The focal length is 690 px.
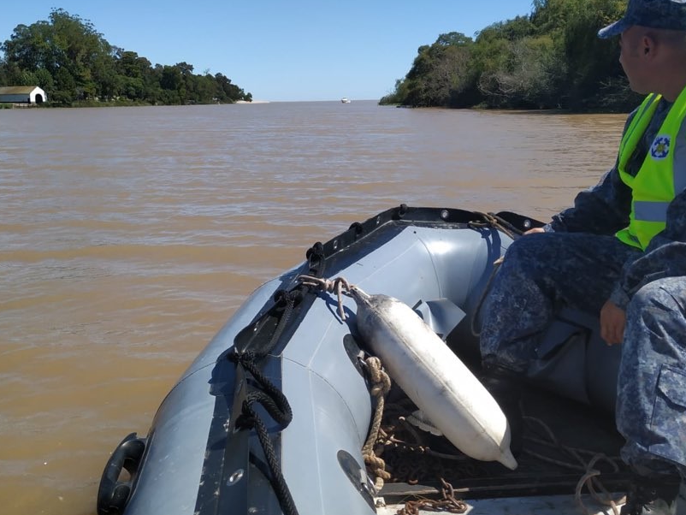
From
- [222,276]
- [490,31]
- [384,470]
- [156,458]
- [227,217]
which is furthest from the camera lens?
[490,31]

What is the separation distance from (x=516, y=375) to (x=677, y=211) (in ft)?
2.43

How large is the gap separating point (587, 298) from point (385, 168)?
27.6 feet

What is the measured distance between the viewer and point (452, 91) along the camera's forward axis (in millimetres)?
43525

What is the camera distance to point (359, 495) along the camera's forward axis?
151 cm

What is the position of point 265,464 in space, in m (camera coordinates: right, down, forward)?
(-0.15, 0.40, 1.35)

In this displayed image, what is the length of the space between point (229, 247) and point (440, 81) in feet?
138

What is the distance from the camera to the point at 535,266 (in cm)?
214

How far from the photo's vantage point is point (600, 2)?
28.8m

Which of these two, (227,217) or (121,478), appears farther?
(227,217)

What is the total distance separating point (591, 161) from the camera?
34.4 feet

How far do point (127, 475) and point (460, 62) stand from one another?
45966 millimetres

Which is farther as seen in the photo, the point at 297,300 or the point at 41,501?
the point at 41,501

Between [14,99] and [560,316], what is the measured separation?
220 feet

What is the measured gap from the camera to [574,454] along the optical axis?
2.05 m

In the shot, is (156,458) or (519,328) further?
(519,328)

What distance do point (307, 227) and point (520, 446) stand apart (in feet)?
14.9

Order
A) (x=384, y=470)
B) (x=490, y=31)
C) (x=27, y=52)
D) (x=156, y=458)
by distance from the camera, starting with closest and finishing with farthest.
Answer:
(x=156, y=458) → (x=384, y=470) → (x=490, y=31) → (x=27, y=52)

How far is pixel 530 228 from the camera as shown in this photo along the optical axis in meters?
2.95

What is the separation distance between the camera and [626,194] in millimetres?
2285

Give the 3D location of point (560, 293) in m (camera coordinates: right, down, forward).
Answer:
(0.68, 0.11, 2.14)

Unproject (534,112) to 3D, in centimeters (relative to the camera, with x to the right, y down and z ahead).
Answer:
(817, -620, 2916)

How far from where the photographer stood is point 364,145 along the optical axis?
48.6 ft
